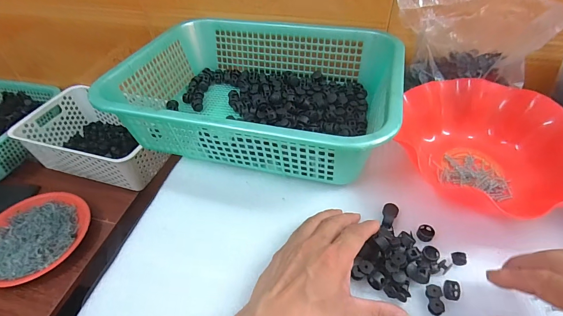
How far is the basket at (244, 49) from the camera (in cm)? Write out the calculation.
Opposite edges: (89, 88), (402, 112)
Physical size ≈ 47.0 cm
Size in pixels = √((402 − 89)² + (112 − 88)²) = 314 px
Focal length ≈ 320 px
Distance from the camera = focal length × physical size ÷ size in pixels = 320 × 47.0 ÷ 314 = 47.9 cm
